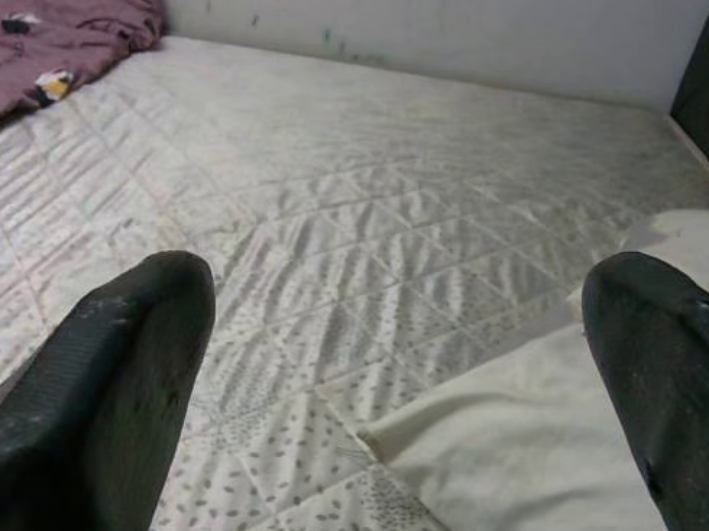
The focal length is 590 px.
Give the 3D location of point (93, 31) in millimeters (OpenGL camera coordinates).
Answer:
(-564, 507, -1270)

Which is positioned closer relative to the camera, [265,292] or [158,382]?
[158,382]

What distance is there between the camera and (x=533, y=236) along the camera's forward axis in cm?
85.1

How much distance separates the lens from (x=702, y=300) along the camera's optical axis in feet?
0.25

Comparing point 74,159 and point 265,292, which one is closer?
point 265,292

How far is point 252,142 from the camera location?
100.4cm

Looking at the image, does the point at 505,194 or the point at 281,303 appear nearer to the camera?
the point at 281,303

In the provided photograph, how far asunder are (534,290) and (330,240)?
269 millimetres

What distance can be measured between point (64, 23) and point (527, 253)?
1103 millimetres

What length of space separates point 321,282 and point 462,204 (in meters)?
0.31

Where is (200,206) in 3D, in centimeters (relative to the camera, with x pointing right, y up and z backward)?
(-21.3, 8.2, -82.0)

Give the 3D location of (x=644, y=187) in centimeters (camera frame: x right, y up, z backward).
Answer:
(51.0, 13.7, -102.1)

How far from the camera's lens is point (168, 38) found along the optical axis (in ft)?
4.71

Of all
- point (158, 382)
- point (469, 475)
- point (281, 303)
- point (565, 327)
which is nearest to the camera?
point (158, 382)

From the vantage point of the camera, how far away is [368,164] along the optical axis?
984 millimetres

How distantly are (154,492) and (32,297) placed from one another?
635mm

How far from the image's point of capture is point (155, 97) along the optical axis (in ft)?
3.69

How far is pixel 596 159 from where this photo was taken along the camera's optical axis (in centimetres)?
109.7

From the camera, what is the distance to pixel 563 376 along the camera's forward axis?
427mm

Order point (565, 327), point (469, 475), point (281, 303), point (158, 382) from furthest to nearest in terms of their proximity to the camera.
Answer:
point (281, 303) → point (565, 327) → point (469, 475) → point (158, 382)

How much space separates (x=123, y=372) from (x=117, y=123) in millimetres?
1047

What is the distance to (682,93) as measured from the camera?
4.218 feet

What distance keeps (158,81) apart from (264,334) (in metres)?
0.78
